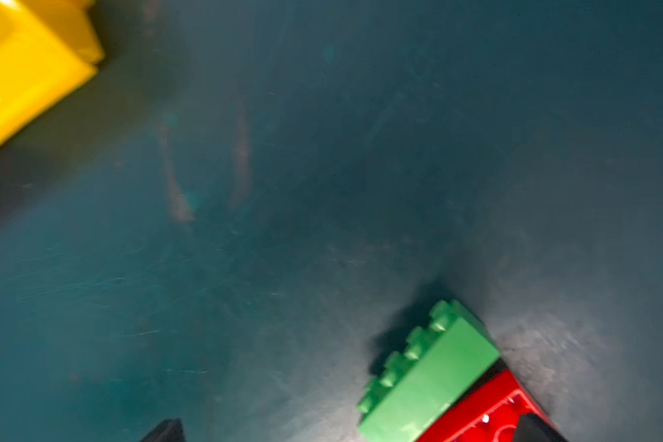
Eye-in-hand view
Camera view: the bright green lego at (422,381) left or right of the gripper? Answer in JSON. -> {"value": "right"}
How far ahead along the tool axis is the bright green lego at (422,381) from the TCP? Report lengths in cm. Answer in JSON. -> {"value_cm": 3.8}
